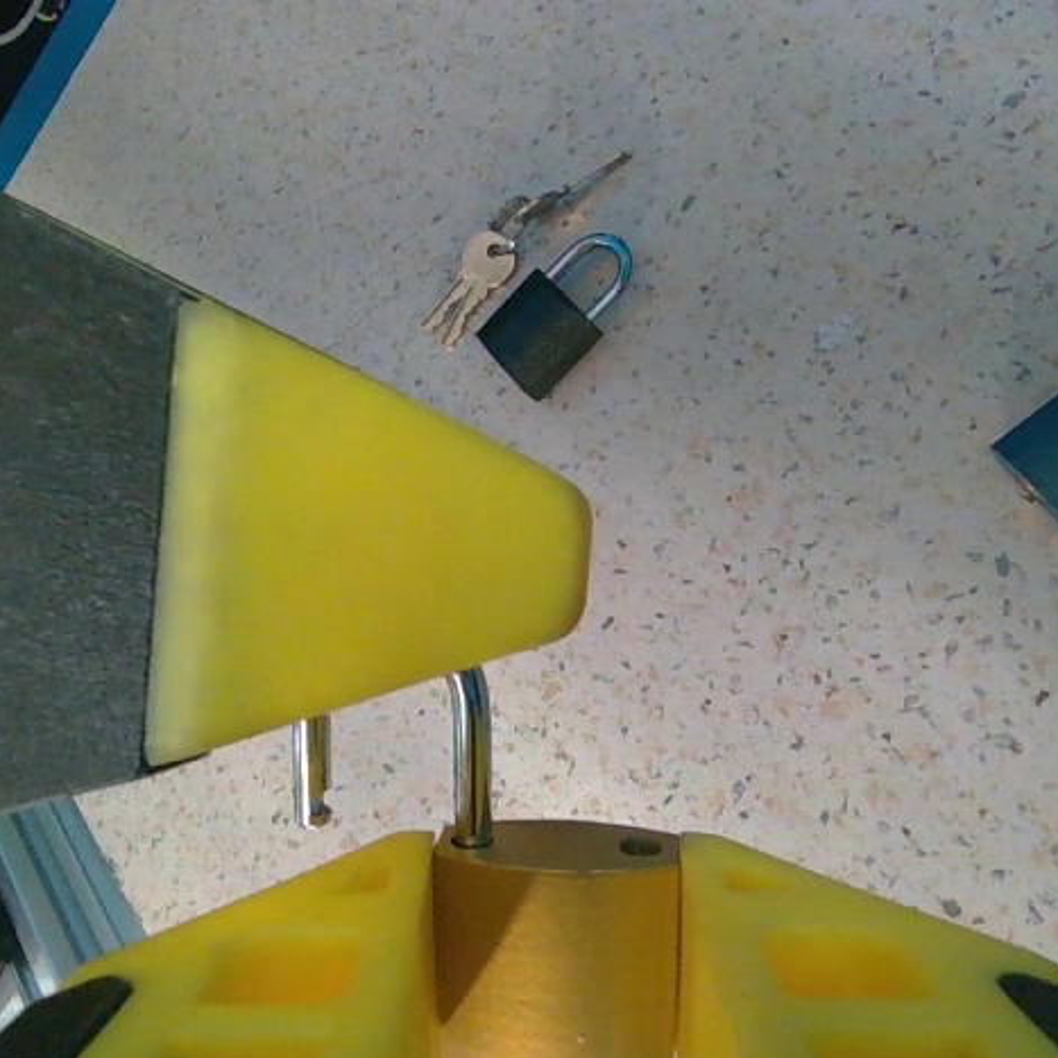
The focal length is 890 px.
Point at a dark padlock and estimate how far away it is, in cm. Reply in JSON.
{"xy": [538, 334], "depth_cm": 26.1}
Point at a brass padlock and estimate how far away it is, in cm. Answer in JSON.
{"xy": [553, 907], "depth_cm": 8.0}
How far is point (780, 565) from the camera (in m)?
0.221
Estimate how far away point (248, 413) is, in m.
0.064
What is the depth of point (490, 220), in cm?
29.6
